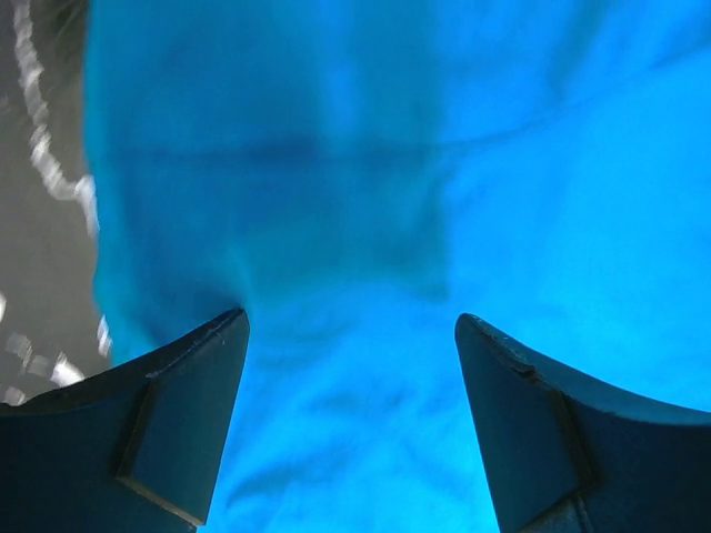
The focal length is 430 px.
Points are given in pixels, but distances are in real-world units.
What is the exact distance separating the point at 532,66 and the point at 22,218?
159mm

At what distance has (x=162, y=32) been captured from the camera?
0.108 metres

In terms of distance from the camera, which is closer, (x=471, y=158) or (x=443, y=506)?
(x=471, y=158)

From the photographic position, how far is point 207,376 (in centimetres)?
11.1

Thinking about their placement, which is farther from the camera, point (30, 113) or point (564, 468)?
point (30, 113)

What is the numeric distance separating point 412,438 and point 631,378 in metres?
0.117

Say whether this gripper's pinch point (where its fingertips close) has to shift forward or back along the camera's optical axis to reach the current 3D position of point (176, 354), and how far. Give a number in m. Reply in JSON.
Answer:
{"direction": "back", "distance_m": 0.048}

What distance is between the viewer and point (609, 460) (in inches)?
2.45

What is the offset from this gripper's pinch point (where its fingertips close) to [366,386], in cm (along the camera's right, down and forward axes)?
(0.6, 3.1, 3.8)

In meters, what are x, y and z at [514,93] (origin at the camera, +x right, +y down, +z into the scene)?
(0.049, -0.055, 0.133)

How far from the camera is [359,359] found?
178mm

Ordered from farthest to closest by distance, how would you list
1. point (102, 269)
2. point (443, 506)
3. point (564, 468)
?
point (443, 506) > point (102, 269) > point (564, 468)

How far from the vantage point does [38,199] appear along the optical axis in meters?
0.126

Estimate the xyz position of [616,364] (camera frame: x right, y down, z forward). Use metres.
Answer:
(0.128, 0.046, 0.212)

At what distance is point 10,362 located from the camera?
0.499ft

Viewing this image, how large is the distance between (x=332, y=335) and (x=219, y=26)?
109 mm

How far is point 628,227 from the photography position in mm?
168

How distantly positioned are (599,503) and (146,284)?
0.137 m

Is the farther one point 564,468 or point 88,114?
point 88,114

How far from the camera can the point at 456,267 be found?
6.43 inches

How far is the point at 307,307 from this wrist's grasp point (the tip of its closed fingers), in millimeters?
21

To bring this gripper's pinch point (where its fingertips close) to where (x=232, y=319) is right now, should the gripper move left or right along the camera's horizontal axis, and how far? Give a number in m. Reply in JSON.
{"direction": "left", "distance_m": 0.037}

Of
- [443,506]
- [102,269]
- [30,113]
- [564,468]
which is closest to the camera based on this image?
[564,468]

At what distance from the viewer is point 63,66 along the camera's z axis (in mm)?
110

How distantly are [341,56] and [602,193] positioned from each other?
10.7cm

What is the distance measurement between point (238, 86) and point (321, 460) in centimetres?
16.7

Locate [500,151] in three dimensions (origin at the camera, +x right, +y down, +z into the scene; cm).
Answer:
(4.7, -3.9, 14.2)
